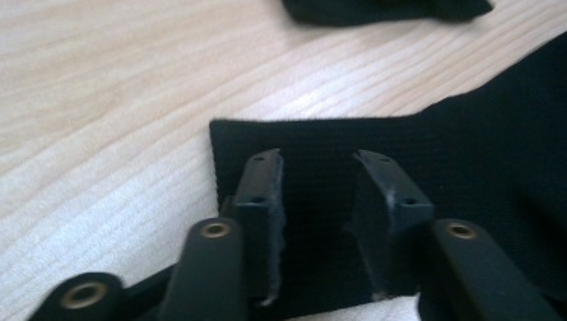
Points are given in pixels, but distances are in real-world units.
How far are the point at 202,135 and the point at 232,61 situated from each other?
0.042 meters

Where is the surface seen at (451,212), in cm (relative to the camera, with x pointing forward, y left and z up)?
(11.7, -6.0, -1.9)

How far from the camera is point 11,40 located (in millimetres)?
144

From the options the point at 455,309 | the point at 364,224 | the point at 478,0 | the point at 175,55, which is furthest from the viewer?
the point at 478,0

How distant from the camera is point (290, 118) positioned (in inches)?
5.64

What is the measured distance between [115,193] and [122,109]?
0.121 ft

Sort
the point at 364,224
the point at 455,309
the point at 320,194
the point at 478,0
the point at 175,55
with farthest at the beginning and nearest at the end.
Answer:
1. the point at 478,0
2. the point at 175,55
3. the point at 320,194
4. the point at 364,224
5. the point at 455,309

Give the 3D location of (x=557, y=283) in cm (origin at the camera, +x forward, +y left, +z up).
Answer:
(10.4, -8.9, -4.0)

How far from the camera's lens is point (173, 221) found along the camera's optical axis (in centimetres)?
11.7

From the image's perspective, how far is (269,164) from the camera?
92mm

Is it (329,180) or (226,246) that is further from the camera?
(329,180)

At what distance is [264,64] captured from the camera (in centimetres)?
15.6

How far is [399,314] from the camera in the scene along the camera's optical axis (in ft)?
0.351

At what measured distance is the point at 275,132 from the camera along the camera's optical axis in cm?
12.3

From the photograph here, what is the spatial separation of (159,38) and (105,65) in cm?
2.8

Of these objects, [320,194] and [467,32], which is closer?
[320,194]

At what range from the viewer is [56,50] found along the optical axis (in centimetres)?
14.5

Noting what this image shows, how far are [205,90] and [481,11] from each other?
0.524 feet

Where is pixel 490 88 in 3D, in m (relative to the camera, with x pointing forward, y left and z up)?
(0.164, -0.104, 0.036)

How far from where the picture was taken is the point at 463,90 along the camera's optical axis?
165mm

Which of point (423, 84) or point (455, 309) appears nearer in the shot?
point (455, 309)

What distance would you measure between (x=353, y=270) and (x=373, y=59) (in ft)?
0.363

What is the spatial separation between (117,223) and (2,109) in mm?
68
